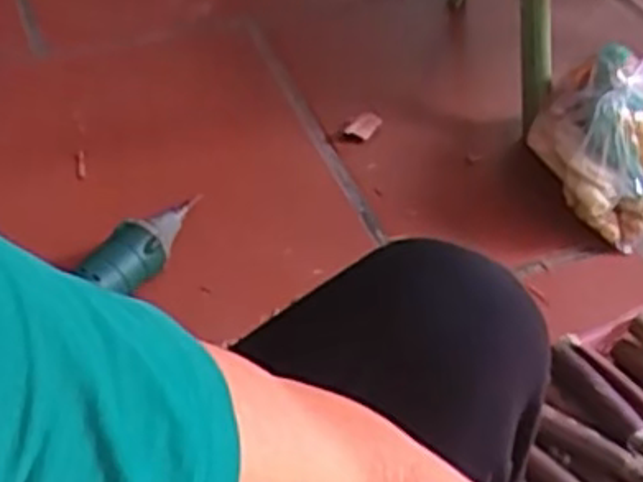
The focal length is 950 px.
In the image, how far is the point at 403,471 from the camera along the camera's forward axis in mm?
331

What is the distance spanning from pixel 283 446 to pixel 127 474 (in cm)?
7.2

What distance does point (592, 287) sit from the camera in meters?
0.950

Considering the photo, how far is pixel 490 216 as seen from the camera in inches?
41.24

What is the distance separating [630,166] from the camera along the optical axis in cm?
94.0

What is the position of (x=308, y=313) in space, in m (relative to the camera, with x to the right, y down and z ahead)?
(-0.006, 0.034, 0.445)

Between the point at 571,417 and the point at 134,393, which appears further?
the point at 571,417

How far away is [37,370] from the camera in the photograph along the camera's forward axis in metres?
0.205

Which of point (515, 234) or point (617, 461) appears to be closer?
point (617, 461)

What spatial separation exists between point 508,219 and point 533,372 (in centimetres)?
64.2

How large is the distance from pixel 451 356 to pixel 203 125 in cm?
77.0

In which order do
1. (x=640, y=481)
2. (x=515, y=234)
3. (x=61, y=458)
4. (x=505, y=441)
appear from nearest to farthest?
(x=61, y=458)
(x=505, y=441)
(x=640, y=481)
(x=515, y=234)

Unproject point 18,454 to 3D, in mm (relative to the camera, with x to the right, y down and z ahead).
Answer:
(-63, 45, 201)

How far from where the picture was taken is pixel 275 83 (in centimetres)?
111.7

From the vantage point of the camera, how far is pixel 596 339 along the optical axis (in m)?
0.793

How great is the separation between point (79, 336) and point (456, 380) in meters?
0.231

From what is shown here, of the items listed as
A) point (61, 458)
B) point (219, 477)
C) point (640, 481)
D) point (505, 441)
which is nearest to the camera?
point (61, 458)

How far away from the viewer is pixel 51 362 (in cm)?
20.8

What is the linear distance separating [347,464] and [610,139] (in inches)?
27.42

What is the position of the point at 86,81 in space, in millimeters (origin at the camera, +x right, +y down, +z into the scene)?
(-264, -179, 1085)

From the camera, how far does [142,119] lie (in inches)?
43.69

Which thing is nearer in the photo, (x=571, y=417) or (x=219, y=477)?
(x=219, y=477)

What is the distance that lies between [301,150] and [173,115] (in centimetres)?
15.7
